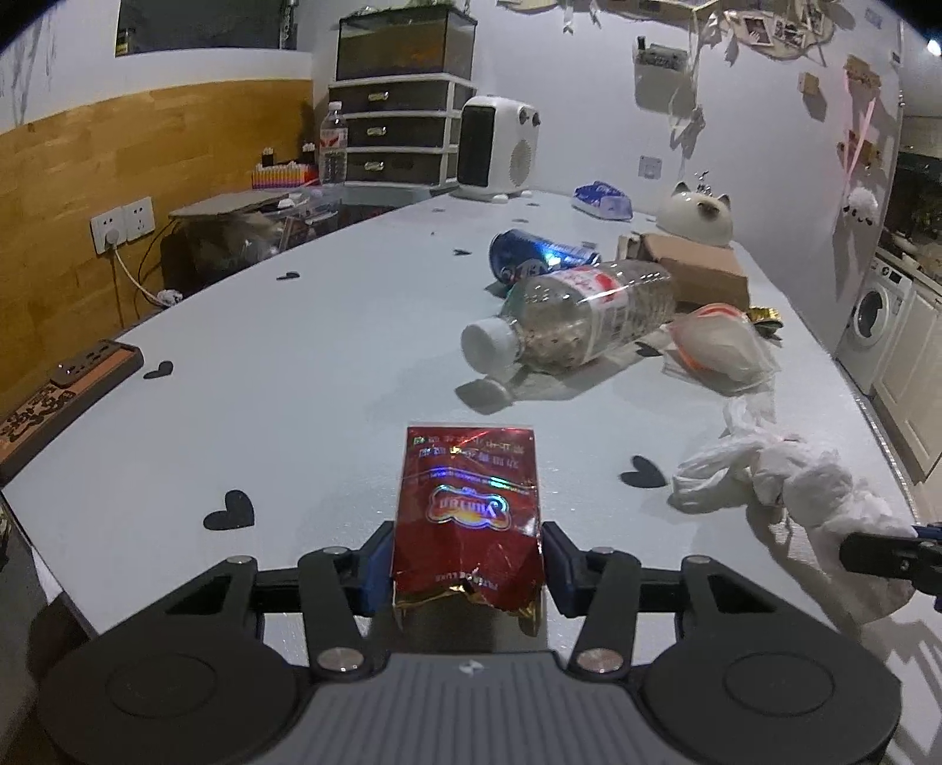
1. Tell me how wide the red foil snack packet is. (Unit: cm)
4.8 centimetres
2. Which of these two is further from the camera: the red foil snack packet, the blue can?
the blue can
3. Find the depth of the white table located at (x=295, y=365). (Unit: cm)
29.3 centimetres
